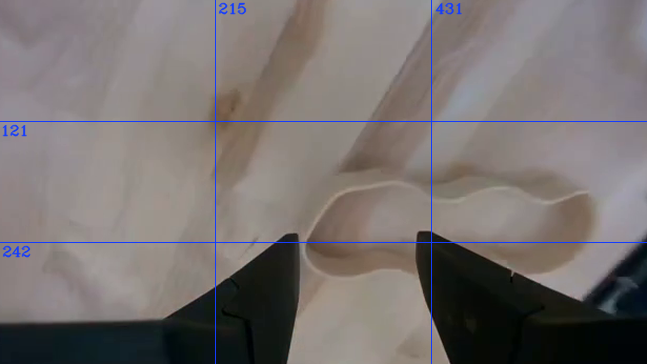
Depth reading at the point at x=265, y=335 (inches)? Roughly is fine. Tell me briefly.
About 3 in.

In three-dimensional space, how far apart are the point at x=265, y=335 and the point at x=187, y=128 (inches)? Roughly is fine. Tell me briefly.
4 in or so.

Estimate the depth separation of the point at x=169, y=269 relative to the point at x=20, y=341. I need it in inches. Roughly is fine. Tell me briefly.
Just about 5 in.

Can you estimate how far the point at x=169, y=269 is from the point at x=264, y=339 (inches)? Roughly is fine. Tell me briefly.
It comes to 5 in.

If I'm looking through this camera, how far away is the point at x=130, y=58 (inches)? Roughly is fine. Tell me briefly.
The camera is 5 in from the point at x=130, y=58.

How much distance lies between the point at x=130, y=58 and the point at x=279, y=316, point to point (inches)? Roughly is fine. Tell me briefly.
roughly 4 in

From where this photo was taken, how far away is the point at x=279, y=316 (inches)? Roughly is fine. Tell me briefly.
Somewhere near 3 in.

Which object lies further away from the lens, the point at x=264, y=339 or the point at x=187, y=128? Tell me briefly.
The point at x=187, y=128 is more distant.

